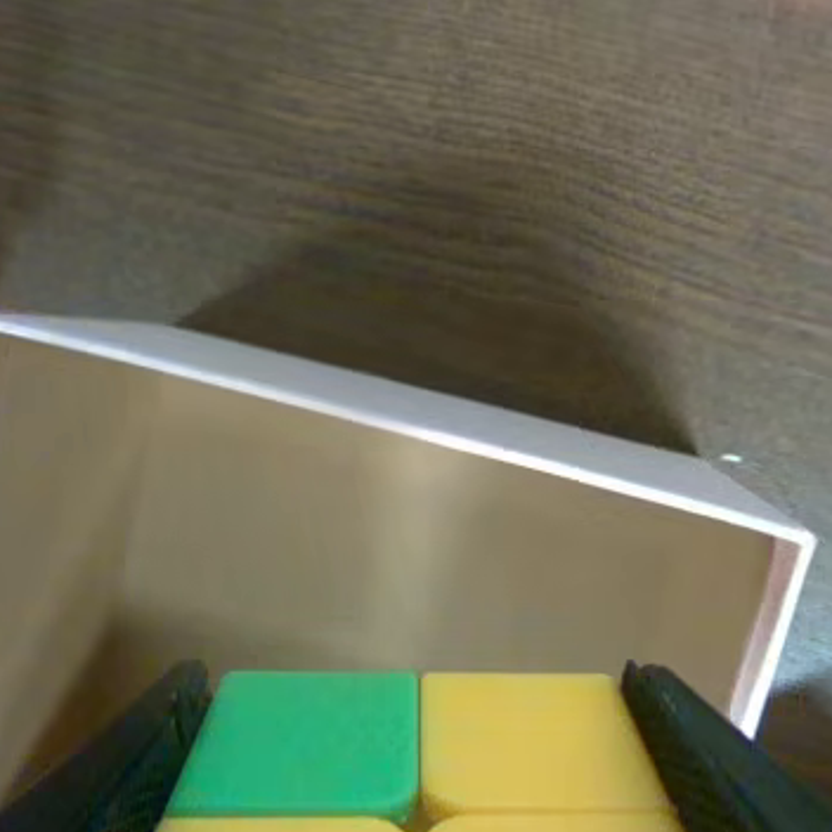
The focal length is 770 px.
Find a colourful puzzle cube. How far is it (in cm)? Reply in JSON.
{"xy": [303, 752], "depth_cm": 7.4}
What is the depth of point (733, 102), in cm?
23.6
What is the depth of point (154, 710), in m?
0.076
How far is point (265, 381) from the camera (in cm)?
17.3
